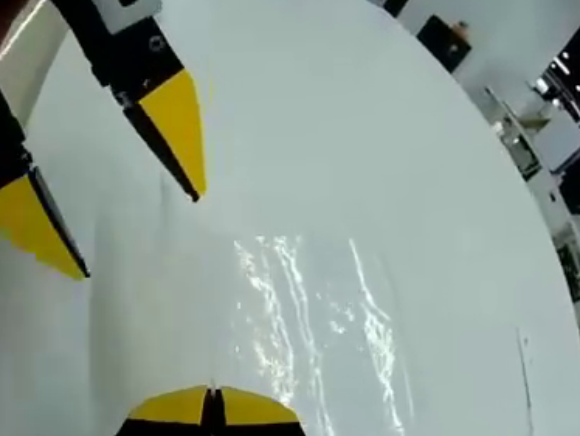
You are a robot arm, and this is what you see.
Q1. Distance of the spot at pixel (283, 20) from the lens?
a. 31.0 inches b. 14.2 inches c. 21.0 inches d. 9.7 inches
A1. c.

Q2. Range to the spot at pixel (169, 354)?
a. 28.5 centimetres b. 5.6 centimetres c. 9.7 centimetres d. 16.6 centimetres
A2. d.

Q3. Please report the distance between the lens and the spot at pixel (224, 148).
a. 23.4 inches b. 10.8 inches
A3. b.

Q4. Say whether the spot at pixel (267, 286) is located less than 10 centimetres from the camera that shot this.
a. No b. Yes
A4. a.

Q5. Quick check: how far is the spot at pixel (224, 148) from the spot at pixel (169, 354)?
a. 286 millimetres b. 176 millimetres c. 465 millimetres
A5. b.

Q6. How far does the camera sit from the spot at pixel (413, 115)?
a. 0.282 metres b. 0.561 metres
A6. b.

